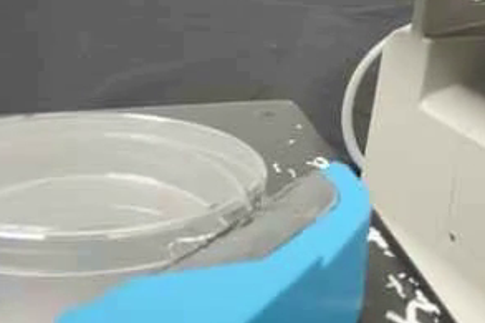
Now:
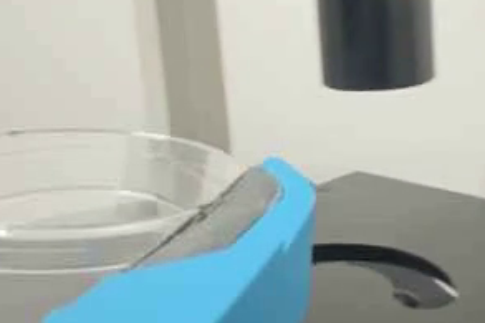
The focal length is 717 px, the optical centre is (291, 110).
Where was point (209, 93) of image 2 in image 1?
out of view
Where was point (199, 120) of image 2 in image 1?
out of view
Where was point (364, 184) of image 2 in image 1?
out of view
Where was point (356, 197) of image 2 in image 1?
out of view
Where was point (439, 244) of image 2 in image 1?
out of view
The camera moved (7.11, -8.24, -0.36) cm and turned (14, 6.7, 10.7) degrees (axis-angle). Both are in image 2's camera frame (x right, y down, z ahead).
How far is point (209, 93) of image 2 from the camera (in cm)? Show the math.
In image 1: out of view, so can't triangulate
Depth ≈ 38.7 cm
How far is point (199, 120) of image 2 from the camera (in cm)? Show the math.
In image 1: out of view, so can't triangulate
Depth ≈ 38.6 cm
